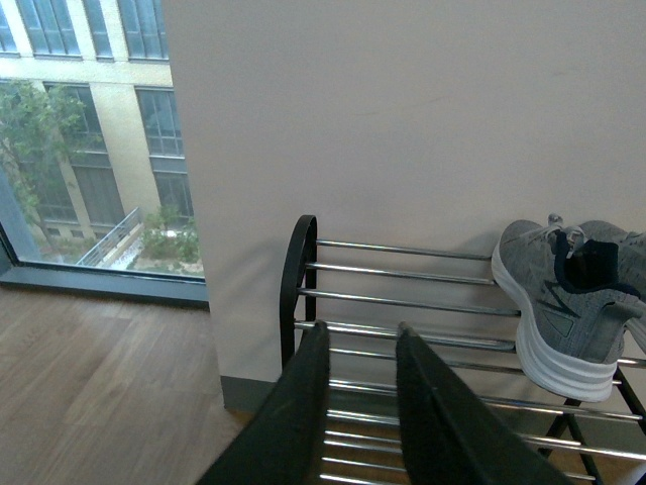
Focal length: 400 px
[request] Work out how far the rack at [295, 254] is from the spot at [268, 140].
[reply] 18 centimeters
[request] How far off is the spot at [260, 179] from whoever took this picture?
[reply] 58 centimeters
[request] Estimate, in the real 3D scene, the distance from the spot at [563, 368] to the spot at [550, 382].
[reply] 2 centimeters
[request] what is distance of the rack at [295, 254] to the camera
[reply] 46 centimeters
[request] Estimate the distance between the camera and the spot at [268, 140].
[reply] 55 centimeters
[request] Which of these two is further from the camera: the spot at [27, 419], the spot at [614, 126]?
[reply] the spot at [27, 419]
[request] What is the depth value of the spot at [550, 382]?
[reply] 35 centimeters
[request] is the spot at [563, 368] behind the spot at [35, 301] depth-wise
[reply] no
